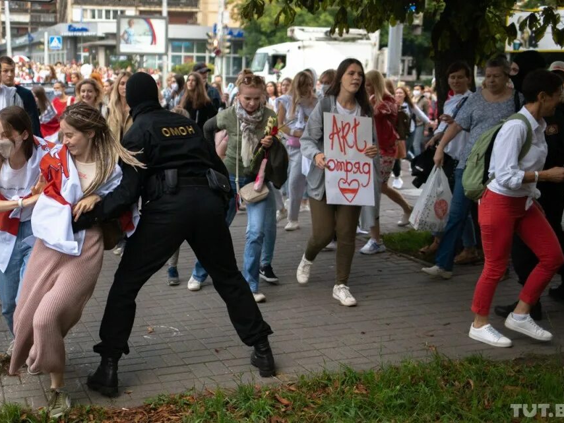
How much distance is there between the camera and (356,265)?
27.2 ft

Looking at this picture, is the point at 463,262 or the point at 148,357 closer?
the point at 148,357

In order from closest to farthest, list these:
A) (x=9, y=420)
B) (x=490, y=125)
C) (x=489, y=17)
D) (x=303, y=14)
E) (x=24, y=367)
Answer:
(x=9, y=420) < (x=24, y=367) < (x=490, y=125) < (x=489, y=17) < (x=303, y=14)

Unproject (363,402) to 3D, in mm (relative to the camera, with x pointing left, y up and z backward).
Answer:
(-466, -1085, -4604)

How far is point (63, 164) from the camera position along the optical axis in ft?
14.9

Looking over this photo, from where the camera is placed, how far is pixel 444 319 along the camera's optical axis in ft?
20.9

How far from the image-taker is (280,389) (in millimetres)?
4821

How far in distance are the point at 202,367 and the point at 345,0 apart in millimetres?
4550

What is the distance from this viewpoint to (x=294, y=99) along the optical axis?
9.90 metres

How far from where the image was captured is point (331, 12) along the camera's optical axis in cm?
4632

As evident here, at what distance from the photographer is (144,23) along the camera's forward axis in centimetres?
2446

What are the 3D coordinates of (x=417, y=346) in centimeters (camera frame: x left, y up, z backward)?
(-96, -95, -572)

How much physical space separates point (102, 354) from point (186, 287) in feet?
8.27

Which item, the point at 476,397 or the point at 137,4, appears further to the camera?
the point at 137,4

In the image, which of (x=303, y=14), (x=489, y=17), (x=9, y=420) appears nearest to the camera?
(x=9, y=420)

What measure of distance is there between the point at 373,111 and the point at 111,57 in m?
51.9

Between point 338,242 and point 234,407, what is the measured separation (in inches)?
99.6

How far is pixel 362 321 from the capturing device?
6.33 meters

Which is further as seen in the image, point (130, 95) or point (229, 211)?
point (229, 211)

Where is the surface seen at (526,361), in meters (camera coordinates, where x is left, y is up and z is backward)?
(-1.64, -1.00, -5.42)

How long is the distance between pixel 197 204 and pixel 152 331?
1549mm

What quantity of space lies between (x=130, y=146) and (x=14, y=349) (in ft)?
4.34

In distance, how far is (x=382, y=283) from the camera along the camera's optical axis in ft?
24.8
